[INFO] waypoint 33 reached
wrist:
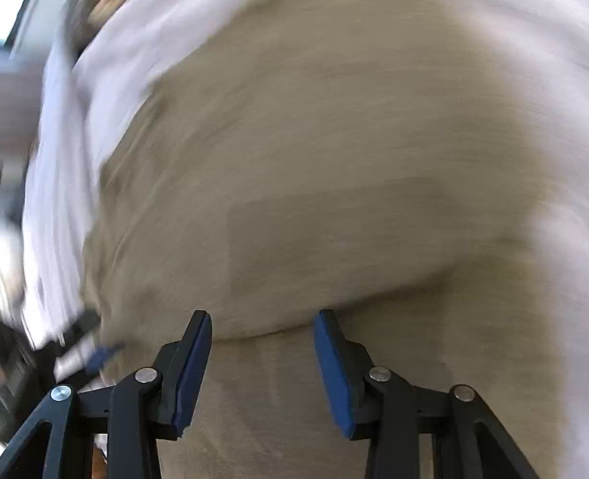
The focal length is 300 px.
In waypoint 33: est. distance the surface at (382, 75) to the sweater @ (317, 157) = 4.3 centimetres.
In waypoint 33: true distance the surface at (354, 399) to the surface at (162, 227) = 17.0 centimetres.
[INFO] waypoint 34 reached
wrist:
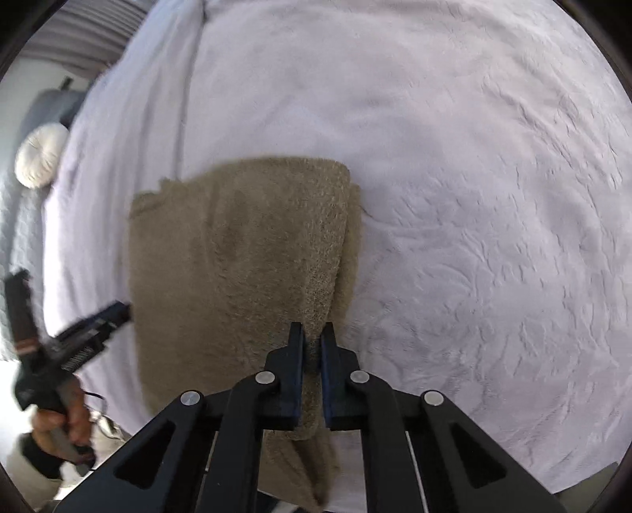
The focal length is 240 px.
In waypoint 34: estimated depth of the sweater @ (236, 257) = 15.5 centimetres.
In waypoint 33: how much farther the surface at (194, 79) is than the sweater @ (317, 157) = 5.2 centimetres.
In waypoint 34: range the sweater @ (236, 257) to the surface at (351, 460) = 17.9 centimetres.
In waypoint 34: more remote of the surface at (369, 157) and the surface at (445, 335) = The surface at (369, 157).
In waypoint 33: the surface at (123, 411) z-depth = 5.6 centimetres.
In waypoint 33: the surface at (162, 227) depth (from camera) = 19.1 centimetres.
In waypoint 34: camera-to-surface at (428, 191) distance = 14.0 centimetres.
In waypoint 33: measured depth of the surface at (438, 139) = 8.8 centimetres.
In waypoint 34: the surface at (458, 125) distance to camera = 12.9 centimetres.
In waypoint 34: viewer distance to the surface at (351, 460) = 14.8 centimetres.
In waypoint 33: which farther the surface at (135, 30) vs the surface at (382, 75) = The surface at (135, 30).
